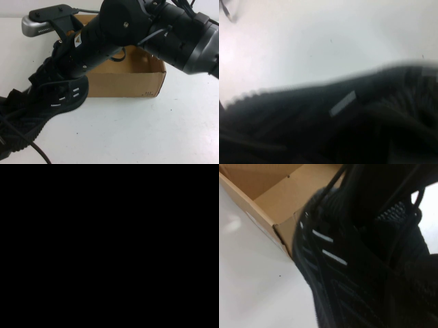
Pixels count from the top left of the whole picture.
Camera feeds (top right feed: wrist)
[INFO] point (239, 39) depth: 20.3 in
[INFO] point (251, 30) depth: 20.1 in
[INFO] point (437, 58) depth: 13.9 in
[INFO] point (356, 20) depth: 16.7 in
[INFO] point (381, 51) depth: 15.3 in
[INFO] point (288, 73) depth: 17.4 in
